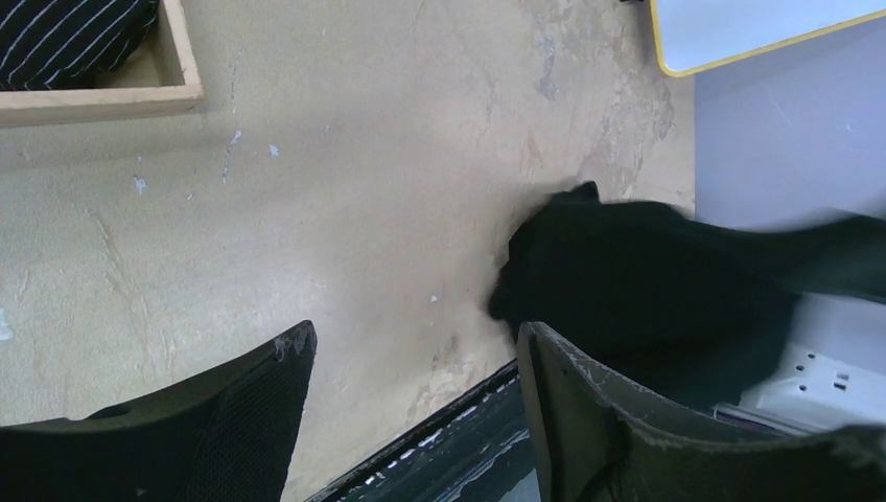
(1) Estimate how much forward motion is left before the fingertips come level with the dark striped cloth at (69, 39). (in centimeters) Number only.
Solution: 8.3
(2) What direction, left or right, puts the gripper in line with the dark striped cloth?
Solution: left
